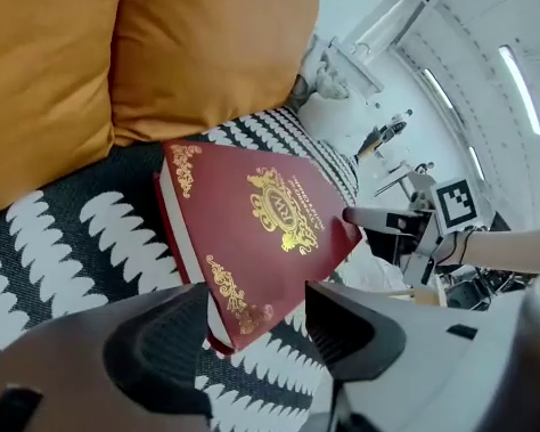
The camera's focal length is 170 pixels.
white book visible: no
camera depth of the spot at pixel (269, 203): 17.4 centimetres
